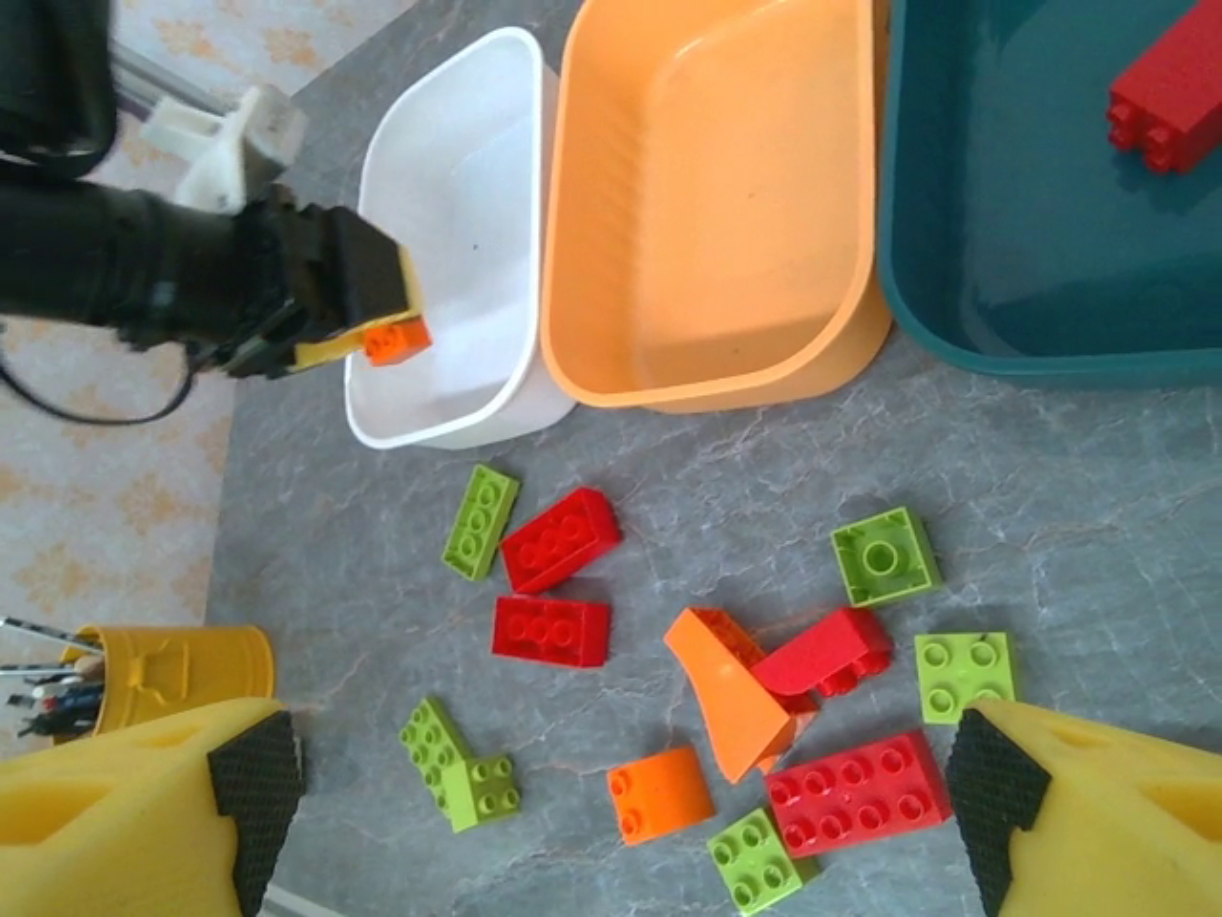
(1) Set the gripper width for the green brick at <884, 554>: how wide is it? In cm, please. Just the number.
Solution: 3.5
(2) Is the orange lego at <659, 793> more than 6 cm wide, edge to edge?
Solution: Nope
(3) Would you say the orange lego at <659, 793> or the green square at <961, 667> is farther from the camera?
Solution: orange lego
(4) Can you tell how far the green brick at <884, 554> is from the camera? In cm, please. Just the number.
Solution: 29.5
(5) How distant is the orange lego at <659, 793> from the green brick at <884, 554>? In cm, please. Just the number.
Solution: 14.3
